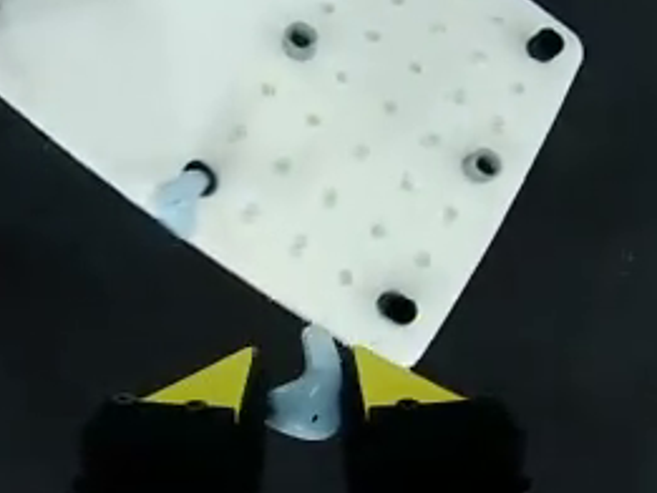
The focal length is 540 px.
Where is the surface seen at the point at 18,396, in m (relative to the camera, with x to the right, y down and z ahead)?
(-0.119, 0.063, 0.178)

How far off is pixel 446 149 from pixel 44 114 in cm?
15.1

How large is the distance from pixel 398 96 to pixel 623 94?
0.110m

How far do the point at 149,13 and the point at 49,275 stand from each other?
4.14 inches

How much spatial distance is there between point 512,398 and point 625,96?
5.57 inches

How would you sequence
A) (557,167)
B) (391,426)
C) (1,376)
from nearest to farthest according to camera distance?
1. (391,426)
2. (1,376)
3. (557,167)

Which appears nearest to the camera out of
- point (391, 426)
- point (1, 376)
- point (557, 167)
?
point (391, 426)

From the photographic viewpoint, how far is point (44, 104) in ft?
0.567

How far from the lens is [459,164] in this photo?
7.60 inches

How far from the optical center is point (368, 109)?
0.618ft

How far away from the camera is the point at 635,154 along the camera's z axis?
0.685 feet

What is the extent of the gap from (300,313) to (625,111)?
16.6 cm

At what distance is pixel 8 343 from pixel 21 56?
0.364ft

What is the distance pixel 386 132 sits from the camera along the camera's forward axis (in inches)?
7.45

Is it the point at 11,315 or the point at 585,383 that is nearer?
the point at 11,315

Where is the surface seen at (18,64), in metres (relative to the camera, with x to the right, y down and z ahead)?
(-0.119, -0.066, 0.170)

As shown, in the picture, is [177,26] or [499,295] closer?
[177,26]

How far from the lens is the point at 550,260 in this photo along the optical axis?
20.3 cm

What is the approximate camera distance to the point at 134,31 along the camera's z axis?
0.176 meters

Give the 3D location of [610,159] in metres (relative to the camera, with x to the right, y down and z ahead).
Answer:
(0.123, -0.034, 0.207)

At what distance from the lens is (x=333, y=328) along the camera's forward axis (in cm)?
18.8

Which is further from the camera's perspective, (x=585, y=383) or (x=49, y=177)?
(x=585, y=383)

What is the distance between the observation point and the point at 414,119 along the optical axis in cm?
19.1
